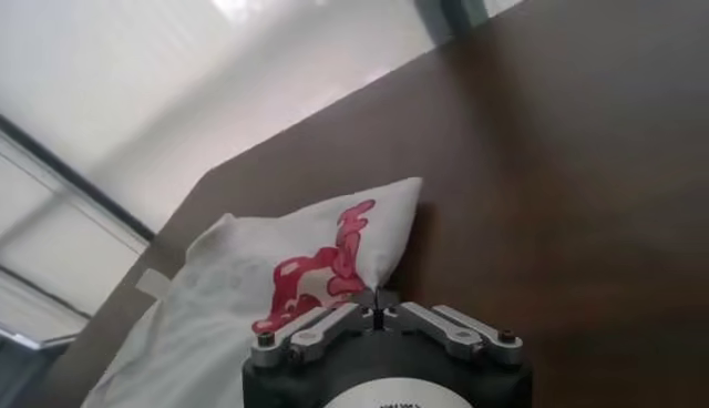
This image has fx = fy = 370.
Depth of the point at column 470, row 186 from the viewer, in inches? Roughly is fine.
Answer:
Its depth is about 11 in.
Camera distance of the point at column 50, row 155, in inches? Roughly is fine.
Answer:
36 in, roughly.
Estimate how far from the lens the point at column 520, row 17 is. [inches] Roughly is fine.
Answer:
Somewhere near 16 in.
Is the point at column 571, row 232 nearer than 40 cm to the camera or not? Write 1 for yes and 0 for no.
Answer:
1
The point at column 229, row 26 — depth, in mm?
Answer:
Close to 727 mm.
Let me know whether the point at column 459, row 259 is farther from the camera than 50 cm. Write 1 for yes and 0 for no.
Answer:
0
